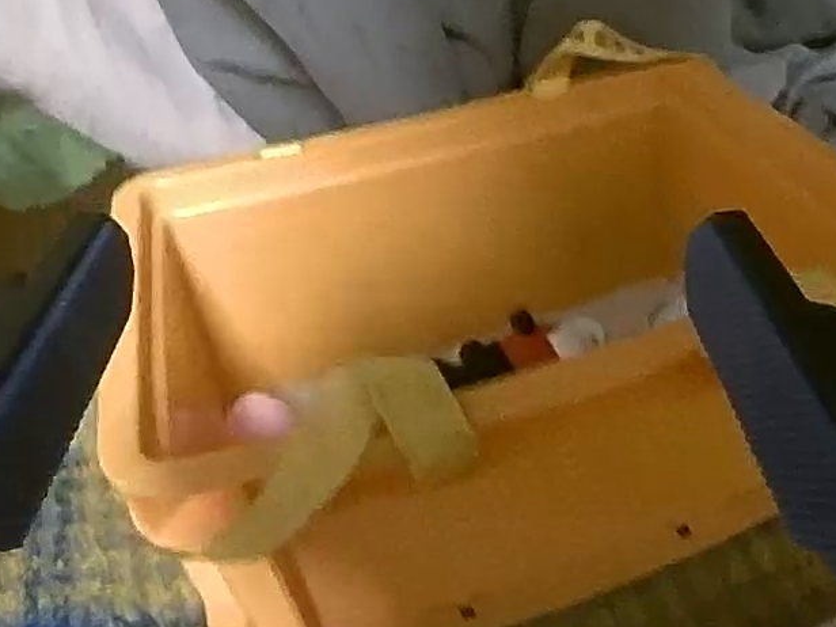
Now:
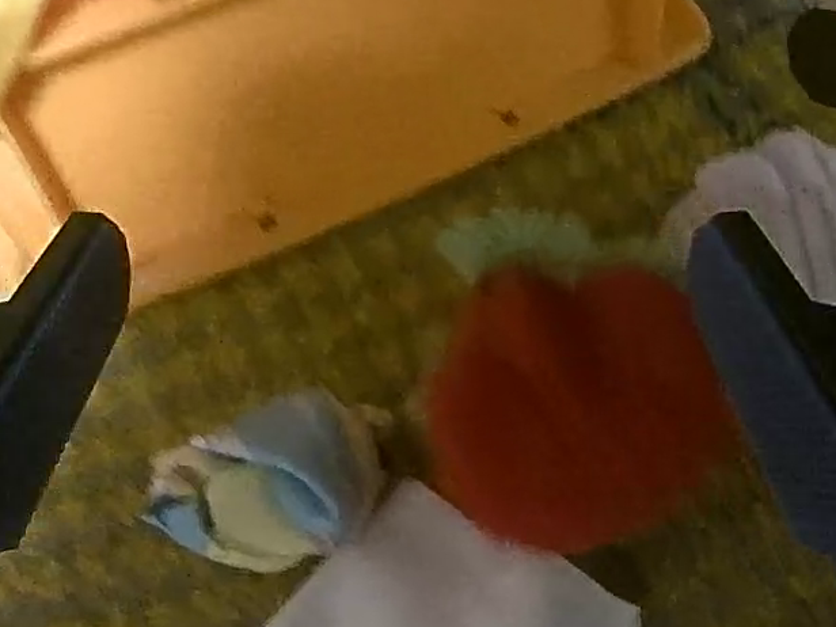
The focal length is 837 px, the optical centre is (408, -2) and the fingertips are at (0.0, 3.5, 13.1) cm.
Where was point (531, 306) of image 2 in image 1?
out of view
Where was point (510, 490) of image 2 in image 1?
out of view
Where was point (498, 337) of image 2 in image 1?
out of view
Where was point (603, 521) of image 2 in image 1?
out of view
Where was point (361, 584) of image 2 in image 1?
out of view
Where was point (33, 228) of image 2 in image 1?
[267, 608]
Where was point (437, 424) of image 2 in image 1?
out of view
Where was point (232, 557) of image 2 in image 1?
out of view
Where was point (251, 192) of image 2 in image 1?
[457, 587]
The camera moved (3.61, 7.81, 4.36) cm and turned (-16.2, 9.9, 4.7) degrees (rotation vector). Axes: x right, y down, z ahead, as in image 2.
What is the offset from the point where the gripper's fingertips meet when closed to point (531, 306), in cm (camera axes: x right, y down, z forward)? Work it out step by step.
Same point in image 1: out of view, so can't triangulate
Depth ≈ 17.8 cm
Right of the camera ≈ 2.8 cm
Down from the camera ≈ 6.9 cm
Offset = (right, down, depth) - fingertips = (2.8, 6.9, 17.8) - (0.0, 3.5, 13.1) = (2.8, 3.4, 4.7) cm
Between the fingers? no
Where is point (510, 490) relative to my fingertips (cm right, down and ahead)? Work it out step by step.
Same point in image 1: out of view, so can't triangulate
Depth ≈ 16.0 cm
Right of the camera ≈ 2.3 cm
Down from the camera ≈ 10.8 cm
Offset = (right, down, depth) - fingertips = (2.3, 10.8, 16.0) - (0.0, 3.5, 13.1) = (2.3, 7.3, 2.9) cm
Between the fingers? no
